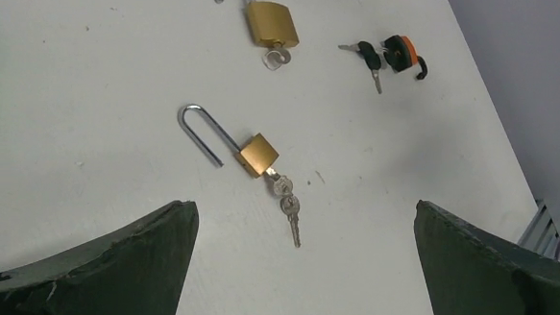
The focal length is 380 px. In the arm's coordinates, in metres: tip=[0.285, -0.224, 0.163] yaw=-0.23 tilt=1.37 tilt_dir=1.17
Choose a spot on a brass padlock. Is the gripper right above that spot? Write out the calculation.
Brass padlock: at (269, 18)
Where the gripper would land: (170, 259)
Gap right in the picture ≈ 0.048 m
Gap up in the picture ≈ 0.225 m
Picture right, in the arm's axes = (cos(yaw), sin(yaw)) = (cos(-0.23), sin(-0.23)) = (0.974, -0.228)
Picture up, in the arm's axes = (-sin(yaw), cos(yaw)) = (0.228, 0.974)
Move = gap right × picture right + gap up × picture up = 0.048 × (0.974, -0.228) + 0.225 × (0.228, 0.974) = (0.098, 0.208) m
New position = tip + move = (0.285, -0.224) + (0.098, 0.208) = (0.383, -0.016) m
Length of the move = √(0.098² + 0.208²) = 0.230 m
Lined up (within 0.02 m)? 0.230 ≥ 0.02, so no
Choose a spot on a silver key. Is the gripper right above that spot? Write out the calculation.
Silver key: at (290, 205)
Where the gripper would land: (170, 259)
Gap right in the picture ≈ 0.095 m
Gap up in the picture ≈ 0.057 m
Picture right, in the arm's axes = (cos(yaw), sin(yaw)) = (cos(-0.23), sin(-0.23)) = (0.974, -0.228)
Picture up, in the arm's axes = (-sin(yaw), cos(yaw)) = (0.228, 0.974)
Move = gap right × picture right + gap up × picture up = 0.095 × (0.974, -0.228) + 0.057 × (0.228, 0.974) = (0.106, 0.034) m
New position = tip + move = (0.285, -0.224) + (0.106, 0.034) = (0.391, -0.190) m
Length of the move = √(0.106² + 0.034²) = 0.111 m
Lined up (within 0.02 m)? 0.111 ≥ 0.02, so no
